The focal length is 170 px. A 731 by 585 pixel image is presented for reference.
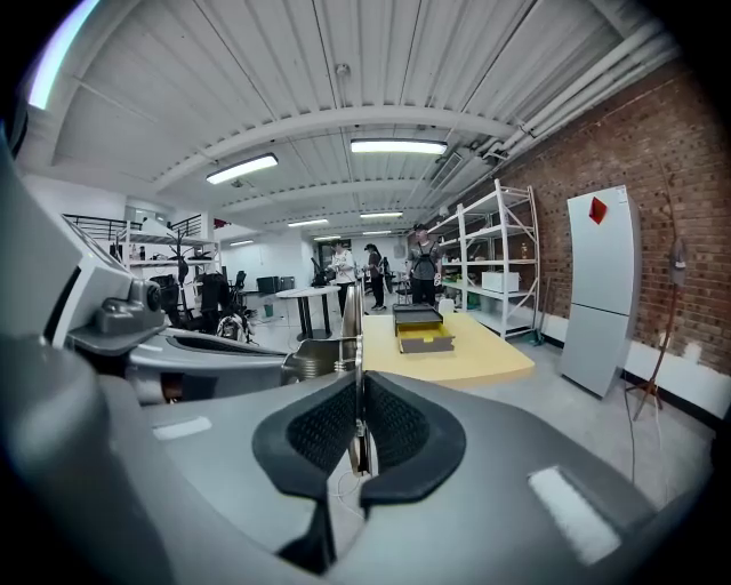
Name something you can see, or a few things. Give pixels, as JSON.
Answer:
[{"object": "strip", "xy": [352, 331]}]

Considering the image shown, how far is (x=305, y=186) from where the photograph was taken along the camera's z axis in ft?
46.036

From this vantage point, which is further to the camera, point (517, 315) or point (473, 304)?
point (473, 304)

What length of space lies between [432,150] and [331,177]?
869.5 centimetres

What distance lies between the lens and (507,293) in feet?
24.643

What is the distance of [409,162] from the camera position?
11.538m

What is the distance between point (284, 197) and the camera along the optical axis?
14.512m

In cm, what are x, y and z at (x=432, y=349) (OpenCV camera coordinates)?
(97.3, 90.4, 233.4)

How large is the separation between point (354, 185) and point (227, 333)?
14.877 metres

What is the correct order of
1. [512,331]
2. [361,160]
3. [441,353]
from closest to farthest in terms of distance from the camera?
[441,353]
[512,331]
[361,160]

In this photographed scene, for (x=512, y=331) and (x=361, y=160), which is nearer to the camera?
(x=512, y=331)

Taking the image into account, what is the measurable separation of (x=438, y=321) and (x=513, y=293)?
27.126ft

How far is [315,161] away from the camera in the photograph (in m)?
10.627

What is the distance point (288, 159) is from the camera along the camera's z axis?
32.039 feet

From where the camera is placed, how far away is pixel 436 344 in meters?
2.310

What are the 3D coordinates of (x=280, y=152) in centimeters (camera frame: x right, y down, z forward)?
(-547.4, -868.3, 885.8)

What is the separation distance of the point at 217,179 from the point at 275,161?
4.343 metres

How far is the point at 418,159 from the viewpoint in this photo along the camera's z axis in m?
11.015
